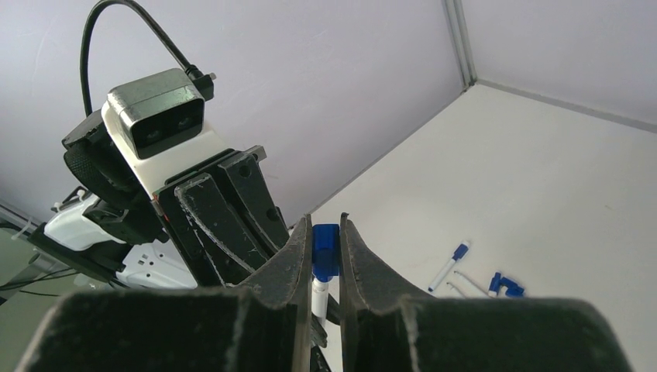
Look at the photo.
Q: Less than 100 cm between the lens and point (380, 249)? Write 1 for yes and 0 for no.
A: 1
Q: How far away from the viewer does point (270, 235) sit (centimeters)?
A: 21 cm
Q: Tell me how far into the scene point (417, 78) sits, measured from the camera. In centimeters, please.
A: 89 cm
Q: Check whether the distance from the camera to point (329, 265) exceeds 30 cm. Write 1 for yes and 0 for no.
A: 0
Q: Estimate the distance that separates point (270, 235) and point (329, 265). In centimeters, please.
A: 9 cm
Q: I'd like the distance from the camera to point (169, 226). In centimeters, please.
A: 20 cm
